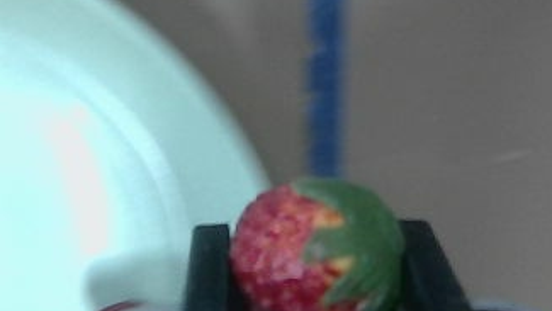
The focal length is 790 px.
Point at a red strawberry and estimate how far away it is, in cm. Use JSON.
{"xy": [316, 245], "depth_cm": 12.4}
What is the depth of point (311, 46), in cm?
20.6
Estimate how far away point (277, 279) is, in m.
0.12
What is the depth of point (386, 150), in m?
0.21
